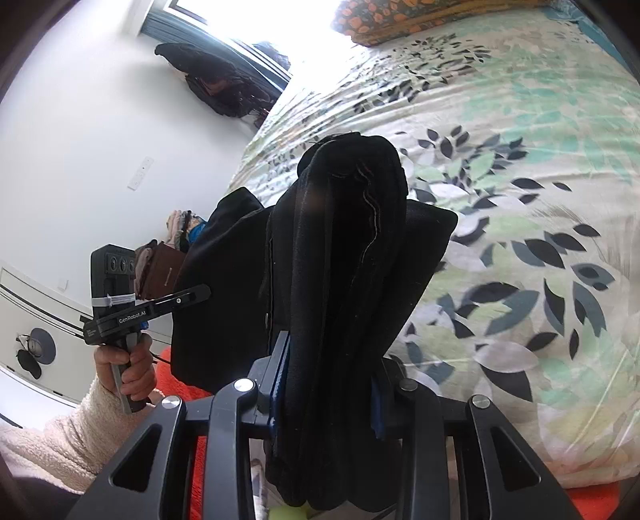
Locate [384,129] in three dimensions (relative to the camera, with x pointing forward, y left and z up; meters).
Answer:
(0.399, -0.114, 0.277)

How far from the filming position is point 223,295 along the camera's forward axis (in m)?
0.26

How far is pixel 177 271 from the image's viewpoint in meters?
1.52

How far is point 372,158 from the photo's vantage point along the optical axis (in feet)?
0.27

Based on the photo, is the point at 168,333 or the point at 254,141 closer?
the point at 254,141

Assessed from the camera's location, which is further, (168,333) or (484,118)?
(168,333)

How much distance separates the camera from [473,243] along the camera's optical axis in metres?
0.21

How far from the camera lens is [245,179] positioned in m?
0.81

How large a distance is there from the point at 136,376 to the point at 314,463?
0.26 metres

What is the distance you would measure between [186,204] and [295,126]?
1.70 metres

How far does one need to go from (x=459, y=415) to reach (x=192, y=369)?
0.922 feet

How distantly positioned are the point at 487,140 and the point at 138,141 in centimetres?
250.0

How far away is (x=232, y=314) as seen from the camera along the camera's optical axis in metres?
0.25

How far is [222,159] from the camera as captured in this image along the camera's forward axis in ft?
7.22

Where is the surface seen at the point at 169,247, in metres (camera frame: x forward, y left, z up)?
(1.489, 1.093, 0.199)

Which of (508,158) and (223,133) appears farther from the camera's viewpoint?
(223,133)

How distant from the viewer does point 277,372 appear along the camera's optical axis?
88mm

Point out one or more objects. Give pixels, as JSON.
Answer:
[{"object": "orange-flowered pillow", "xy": [420, 15]}]
